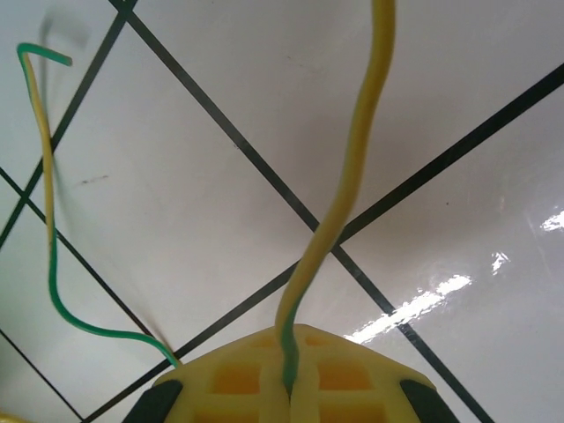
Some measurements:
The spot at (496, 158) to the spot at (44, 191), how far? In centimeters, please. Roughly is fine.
about 17 cm
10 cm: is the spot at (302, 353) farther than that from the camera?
no
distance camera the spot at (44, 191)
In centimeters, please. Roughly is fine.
about 15 cm
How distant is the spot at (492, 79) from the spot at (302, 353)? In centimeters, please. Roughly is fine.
about 8 cm
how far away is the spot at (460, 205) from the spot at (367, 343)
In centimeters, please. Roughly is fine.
about 6 cm
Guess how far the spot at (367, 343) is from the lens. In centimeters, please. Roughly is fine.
about 12 cm
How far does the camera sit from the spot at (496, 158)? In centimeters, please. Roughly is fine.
about 9 cm
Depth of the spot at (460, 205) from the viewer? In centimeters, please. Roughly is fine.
about 10 cm
